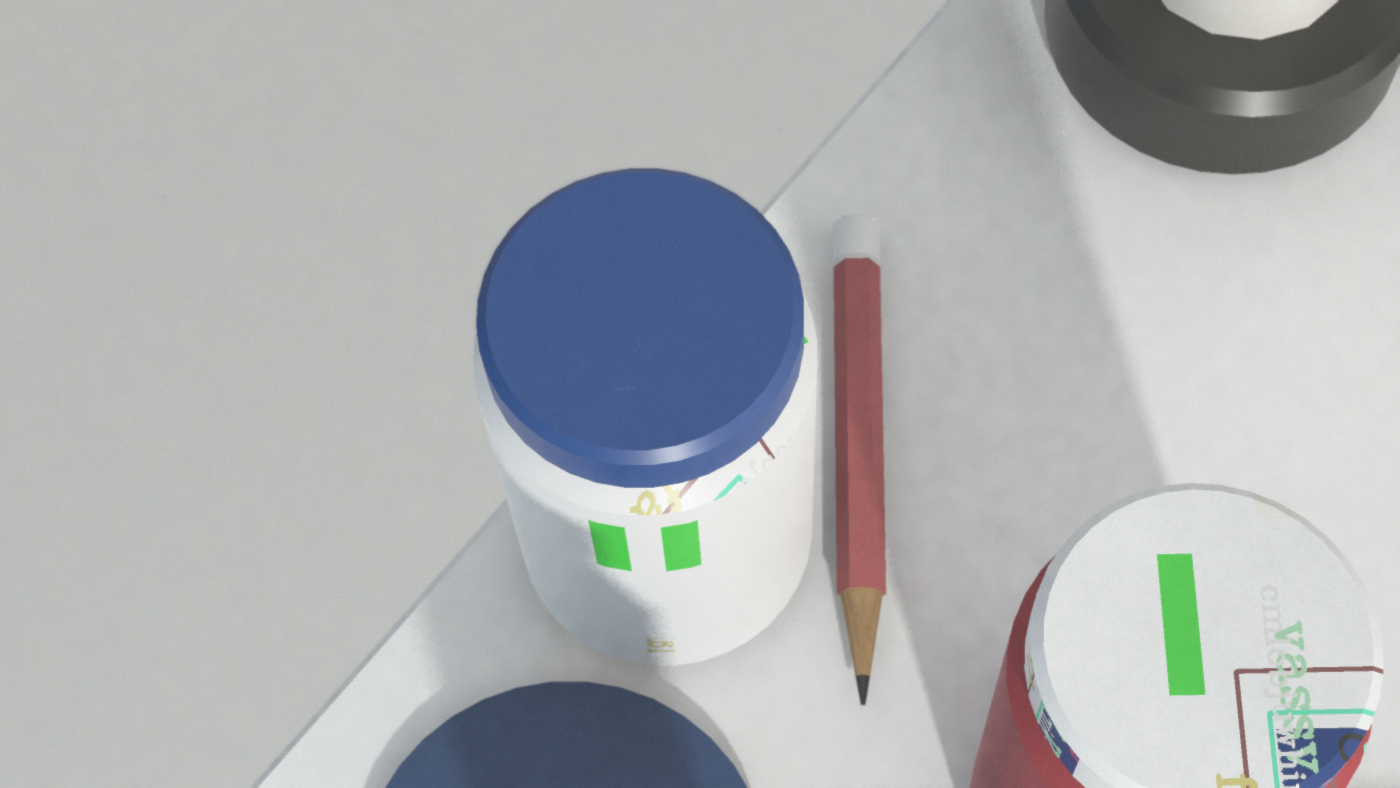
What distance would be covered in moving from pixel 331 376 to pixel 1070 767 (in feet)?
3.812

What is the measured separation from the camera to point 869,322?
0.558 meters

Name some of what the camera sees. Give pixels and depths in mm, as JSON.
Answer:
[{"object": "pencil", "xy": [859, 436], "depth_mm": 547}]

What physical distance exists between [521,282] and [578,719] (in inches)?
4.88

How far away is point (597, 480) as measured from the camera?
441 mm

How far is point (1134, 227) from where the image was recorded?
577 mm

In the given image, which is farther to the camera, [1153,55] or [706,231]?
[1153,55]

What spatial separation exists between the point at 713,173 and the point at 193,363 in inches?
13.80

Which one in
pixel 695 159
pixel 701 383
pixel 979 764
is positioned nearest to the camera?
pixel 701 383

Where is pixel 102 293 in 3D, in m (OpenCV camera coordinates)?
(-0.379, -0.064, 1.564)

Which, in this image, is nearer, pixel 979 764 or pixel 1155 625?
pixel 1155 625

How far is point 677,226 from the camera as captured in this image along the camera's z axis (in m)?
0.448

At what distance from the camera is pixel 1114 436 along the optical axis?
1.824 ft

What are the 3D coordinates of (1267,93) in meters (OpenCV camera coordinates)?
(0.127, -0.067, 0.550)

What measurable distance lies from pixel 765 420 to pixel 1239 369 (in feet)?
0.543

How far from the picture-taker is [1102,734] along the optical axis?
0.405 metres

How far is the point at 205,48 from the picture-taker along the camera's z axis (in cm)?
163.4

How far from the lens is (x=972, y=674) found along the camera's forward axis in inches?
21.06
